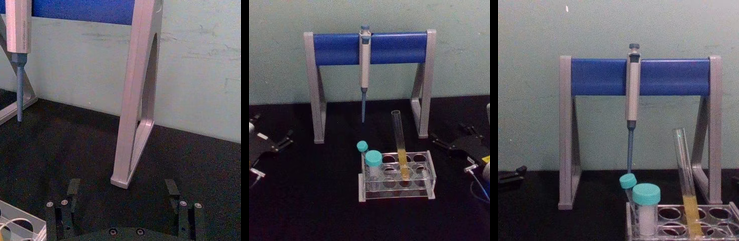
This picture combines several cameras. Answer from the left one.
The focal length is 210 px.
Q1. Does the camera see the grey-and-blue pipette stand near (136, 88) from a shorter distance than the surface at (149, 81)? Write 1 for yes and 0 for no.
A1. 1

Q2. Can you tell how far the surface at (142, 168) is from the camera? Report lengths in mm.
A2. approximately 324 mm

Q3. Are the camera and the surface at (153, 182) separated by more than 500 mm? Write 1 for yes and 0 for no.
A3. 0

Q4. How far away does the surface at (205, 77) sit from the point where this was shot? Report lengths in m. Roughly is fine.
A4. approximately 0.35 m

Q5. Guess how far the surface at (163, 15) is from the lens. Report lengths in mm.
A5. approximately 325 mm

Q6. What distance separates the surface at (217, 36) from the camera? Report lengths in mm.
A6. approximately 317 mm

